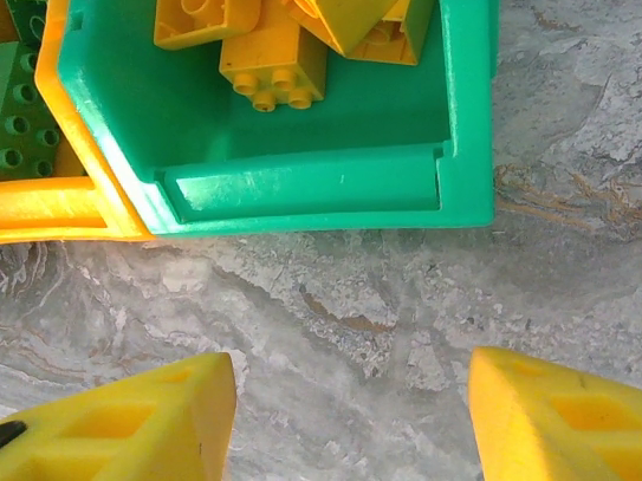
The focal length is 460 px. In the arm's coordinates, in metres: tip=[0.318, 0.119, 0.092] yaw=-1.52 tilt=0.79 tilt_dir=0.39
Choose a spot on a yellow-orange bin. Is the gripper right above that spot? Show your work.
Yellow-orange bin: at (38, 210)
Going straight down, the gripper lands at: (420, 356)
Gap right in the picture ≈ -0.136 m
Gap up in the picture ≈ 0.055 m
Picture right, in the arm's axes = (cos(yaw), sin(yaw)) = (cos(-1.52), sin(-1.52)) = (0.051, -0.999)
Picture up, in the arm's axes = (-sin(yaw), cos(yaw)) = (0.999, 0.051)
Move = gap right · picture right + gap up · picture up = -0.136 · (0.051, -0.999) + 0.055 · (0.999, 0.051) = (0.048, 0.139) m
New position = tip + move = (0.318, 0.119) + (0.048, 0.139) = (0.366, 0.258) m
Distance to move = √(0.048² + 0.139²) = 0.147 m
Lined up (within 0.02 m)? 0.147 ≥ 0.02, so no
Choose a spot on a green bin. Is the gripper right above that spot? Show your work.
Green bin: at (323, 192)
Going straight down, the gripper lands at: (420, 356)
Gap right in the picture ≈ -0.019 m
Gap up in the picture ≈ 0.049 m
Picture right, in the arm's axes = (cos(yaw), sin(yaw)) = (cos(-1.52), sin(-1.52)) = (0.051, -0.999)
Picture up, in the arm's axes = (-sin(yaw), cos(yaw)) = (0.999, 0.051)
Move = gap right · picture right + gap up · picture up = -0.019 · (0.051, -0.999) + 0.049 · (0.999, 0.051) = (0.048, 0.021) m
New position = tip + move = (0.318, 0.119) + (0.048, 0.021) = (0.366, 0.140) m
Distance to move = √(0.048² + 0.021²) = 0.052 m
Lined up (within 0.02 m)? 0.052 ≥ 0.02, so no
